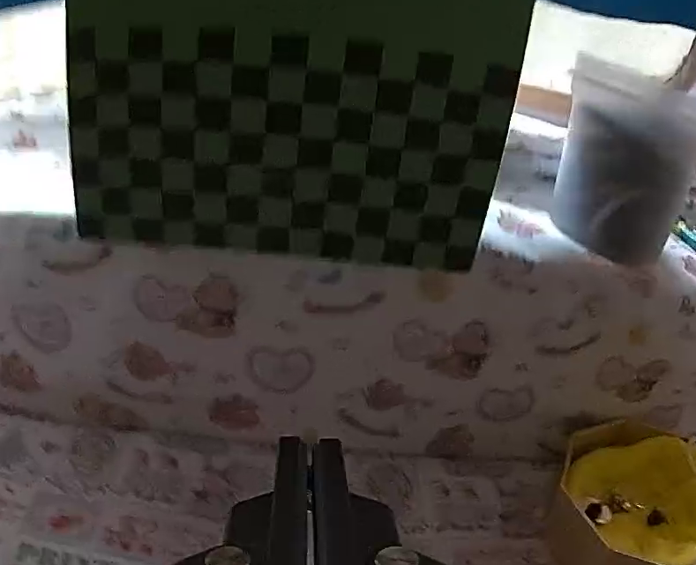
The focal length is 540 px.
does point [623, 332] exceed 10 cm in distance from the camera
Yes.

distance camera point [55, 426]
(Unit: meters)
It's roughly 0.288 m from the lens.

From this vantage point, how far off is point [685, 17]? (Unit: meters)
Roughly 0.242 m.

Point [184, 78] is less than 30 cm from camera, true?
Yes.

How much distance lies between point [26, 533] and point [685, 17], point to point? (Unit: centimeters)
Looks like 45.7 cm.

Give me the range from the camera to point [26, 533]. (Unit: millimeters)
Close to 218 mm.

